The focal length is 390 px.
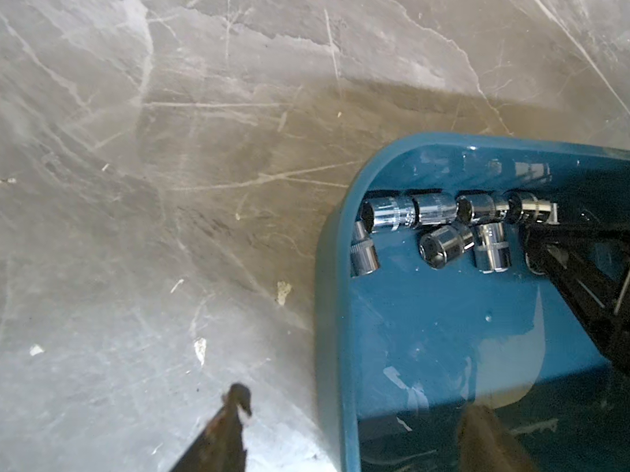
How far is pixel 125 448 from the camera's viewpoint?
17.0cm

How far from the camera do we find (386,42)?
227mm

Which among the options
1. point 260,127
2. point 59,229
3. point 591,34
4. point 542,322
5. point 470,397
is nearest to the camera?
point 59,229

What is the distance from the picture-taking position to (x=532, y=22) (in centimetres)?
27.0

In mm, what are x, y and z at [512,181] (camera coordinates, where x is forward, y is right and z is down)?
(210, 114, -29)

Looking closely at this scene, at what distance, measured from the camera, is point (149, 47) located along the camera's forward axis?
18.5 centimetres

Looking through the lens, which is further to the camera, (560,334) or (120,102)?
(560,334)

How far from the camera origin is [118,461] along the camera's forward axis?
0.555ft

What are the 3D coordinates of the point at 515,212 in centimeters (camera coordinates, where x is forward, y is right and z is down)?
(22.2, 12.1, -1.4)

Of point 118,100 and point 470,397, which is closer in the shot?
point 118,100

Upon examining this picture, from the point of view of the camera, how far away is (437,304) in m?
0.217

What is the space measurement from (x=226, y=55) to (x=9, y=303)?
5.34 inches

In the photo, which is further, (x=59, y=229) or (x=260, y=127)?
(x=260, y=127)

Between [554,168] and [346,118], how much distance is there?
0.382 feet

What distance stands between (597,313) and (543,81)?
17.2cm

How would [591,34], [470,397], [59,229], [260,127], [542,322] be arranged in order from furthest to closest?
[591,34] → [542,322] → [470,397] → [260,127] → [59,229]

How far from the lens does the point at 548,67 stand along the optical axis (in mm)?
270

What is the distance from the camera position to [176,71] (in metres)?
0.188

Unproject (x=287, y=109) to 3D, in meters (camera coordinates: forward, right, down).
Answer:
(0.204, -0.013, -0.064)

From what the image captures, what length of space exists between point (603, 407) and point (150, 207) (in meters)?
0.292

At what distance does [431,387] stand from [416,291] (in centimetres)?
4.9

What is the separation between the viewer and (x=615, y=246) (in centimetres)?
19.7

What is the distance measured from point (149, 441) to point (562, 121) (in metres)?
0.314
